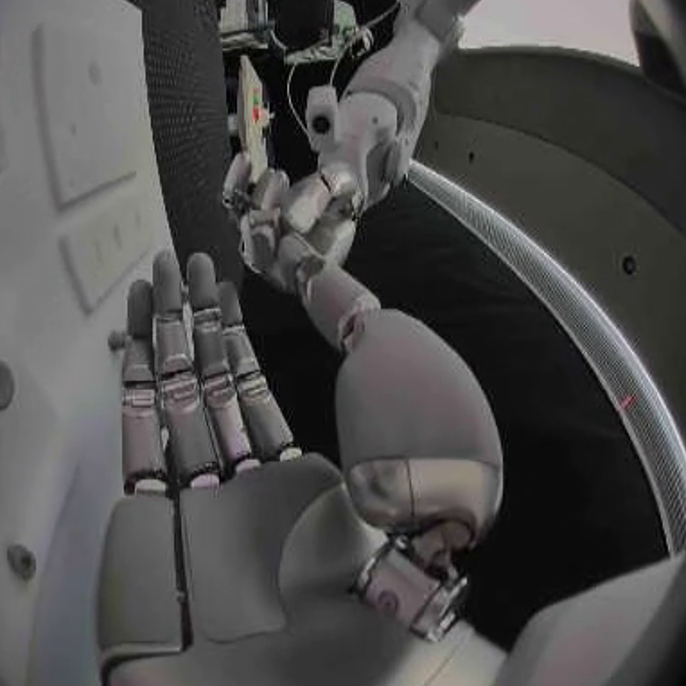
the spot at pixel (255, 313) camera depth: 108 centimetres.
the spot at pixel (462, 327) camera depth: 118 centimetres.
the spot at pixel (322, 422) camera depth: 82 centimetres.
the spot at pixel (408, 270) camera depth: 143 centimetres.
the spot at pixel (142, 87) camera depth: 14 centimetres.
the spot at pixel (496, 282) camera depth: 149 centimetres.
